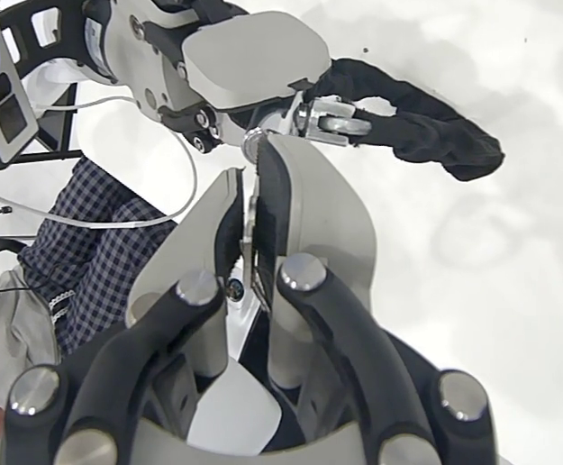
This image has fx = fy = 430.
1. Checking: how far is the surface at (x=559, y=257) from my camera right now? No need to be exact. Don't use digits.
three hundred fifty-two millimetres
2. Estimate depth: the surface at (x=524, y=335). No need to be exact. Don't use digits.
three hundred eighty-three millimetres
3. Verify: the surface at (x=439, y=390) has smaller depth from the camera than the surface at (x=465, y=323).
yep
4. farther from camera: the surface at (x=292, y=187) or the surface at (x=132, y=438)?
the surface at (x=292, y=187)
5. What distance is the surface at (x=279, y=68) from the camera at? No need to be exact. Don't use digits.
one hundred fifty-eight millimetres
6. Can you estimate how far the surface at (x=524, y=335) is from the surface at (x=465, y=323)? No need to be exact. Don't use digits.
forty-nine millimetres
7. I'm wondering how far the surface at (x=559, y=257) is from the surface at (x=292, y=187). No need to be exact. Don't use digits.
three hundred thirty millimetres
